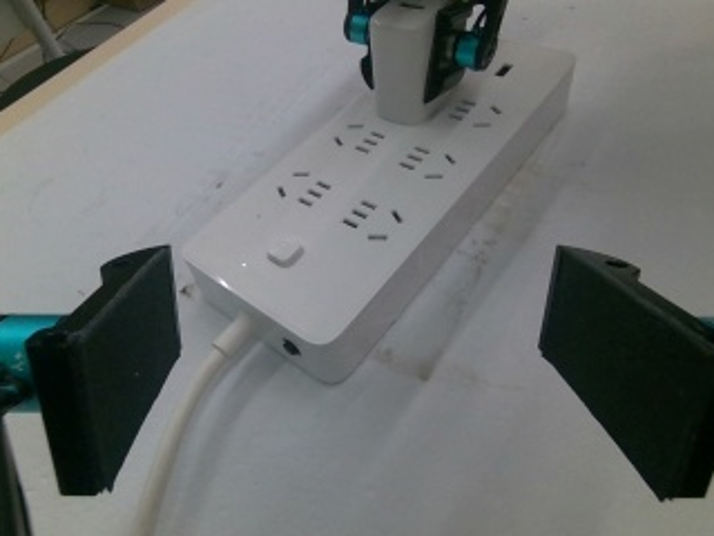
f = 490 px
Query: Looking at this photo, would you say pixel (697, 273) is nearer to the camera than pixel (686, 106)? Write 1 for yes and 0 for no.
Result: 1
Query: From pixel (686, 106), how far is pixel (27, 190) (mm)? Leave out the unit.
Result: 391
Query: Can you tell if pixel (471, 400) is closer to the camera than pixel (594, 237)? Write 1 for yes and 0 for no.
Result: 1
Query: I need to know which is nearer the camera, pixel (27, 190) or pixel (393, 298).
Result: pixel (393, 298)
